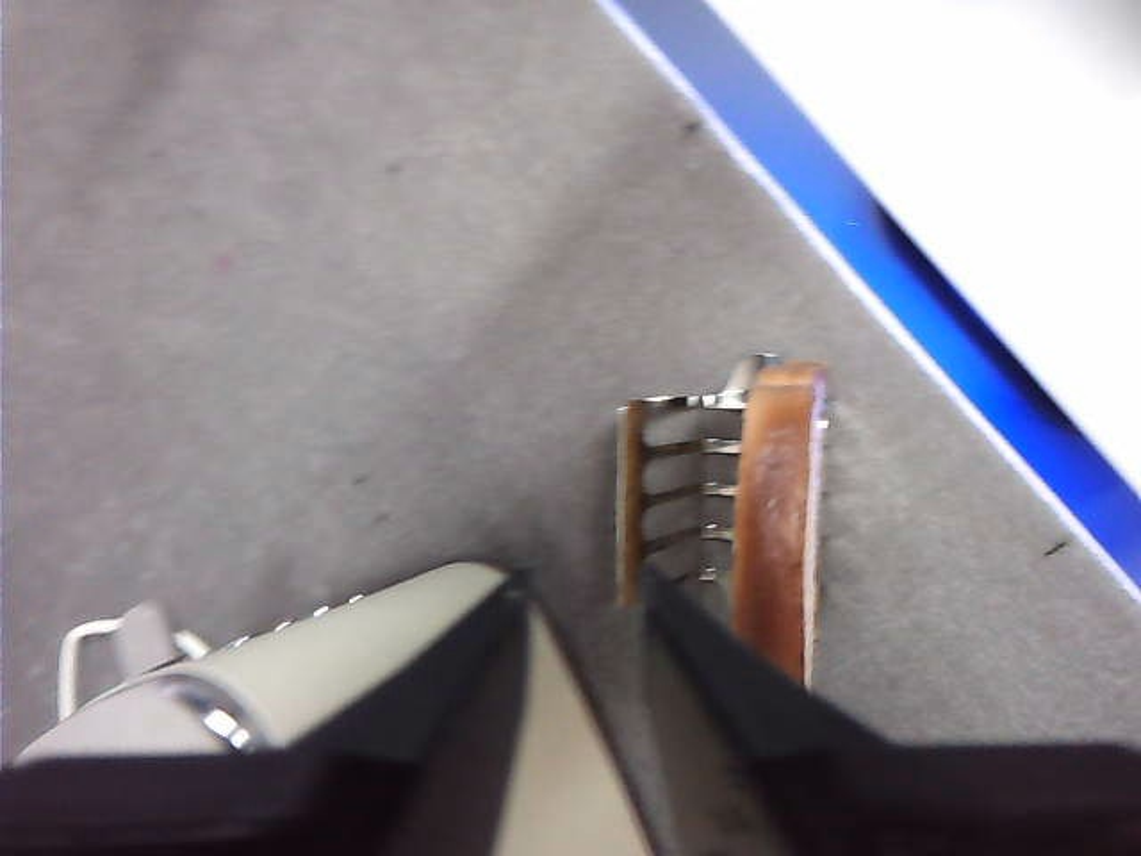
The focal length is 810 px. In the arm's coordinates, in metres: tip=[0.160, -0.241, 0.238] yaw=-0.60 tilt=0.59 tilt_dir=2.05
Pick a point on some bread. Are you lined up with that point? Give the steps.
Bread: pixel (781, 518)
Going straight down, the gripper lands at: (768, 522)
Offset right in the image ≈ 0.003 m
Offset up in the image ≈ 0.001 m
Image right, in the arm's axes = (cos(yaw), sin(yaw)) = (cos(-0.60), sin(-0.60)) = (0.825, -0.565)
Image up, in the arm's axes = (-sin(yaw), cos(yaw)) = (0.565, 0.825)
Move = offset right * image right + offset up * image up = 0.003 * (0.825, -0.565) + 0.001 * (0.565, 0.825) = (0.003, -0.001) m
Goal = tip + move = (0.160, -0.241) + (0.003, -0.001) = (0.163, -0.242) m
Length of the move = sqrt(0.003^2 + (-0.001)^2) = 0.003 m
Lined up (within 0.02 m)? 0.003 < 0.02, so yes
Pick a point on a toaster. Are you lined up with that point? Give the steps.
Toaster: pixel (339, 658)
Going straight down, the gripper lands at: (768, 522)
Offset right in the image ≈ -0.148 m
Offset up in the image ≈ -0.061 m
Image right, in the arm's axes = (cos(yaw), sin(yaw)) = (cos(-0.60), sin(-0.60)) = (0.825, -0.565)
Image up, in the arm's axes = (-sin(yaw), cos(yaw)) = (0.565, 0.825)
Move = offset right * image right + offset up * image up = -0.148 * (0.825, -0.565) + (-0.061) * (0.565, 0.825) = (-0.157, 0.033) m
Goal = tip + move = (0.160, -0.241) + (-0.157, 0.033) = (0.003, -0.208) m
Length of the move = sqrt((-0.157)^2 + 0.033^2) = 0.160 m
Lined up (within 0.02 m)? 0.160 >= 0.02, so no
